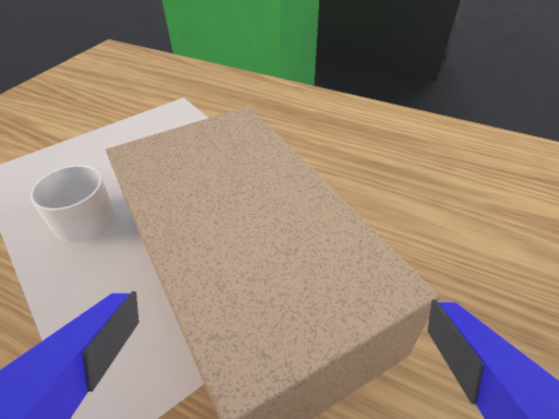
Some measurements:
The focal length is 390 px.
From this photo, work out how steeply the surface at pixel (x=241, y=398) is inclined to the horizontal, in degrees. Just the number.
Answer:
0
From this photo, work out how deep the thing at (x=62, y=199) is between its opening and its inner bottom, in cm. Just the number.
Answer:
3.6
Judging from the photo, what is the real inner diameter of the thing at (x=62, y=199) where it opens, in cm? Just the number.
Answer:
5.0
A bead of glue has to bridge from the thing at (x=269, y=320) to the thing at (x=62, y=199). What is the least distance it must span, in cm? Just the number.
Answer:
1.3
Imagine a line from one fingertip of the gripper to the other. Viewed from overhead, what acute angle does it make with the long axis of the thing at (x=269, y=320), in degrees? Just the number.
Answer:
58
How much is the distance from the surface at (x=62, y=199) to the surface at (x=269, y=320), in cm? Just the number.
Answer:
24.7
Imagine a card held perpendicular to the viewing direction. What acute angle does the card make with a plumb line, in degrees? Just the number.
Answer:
45
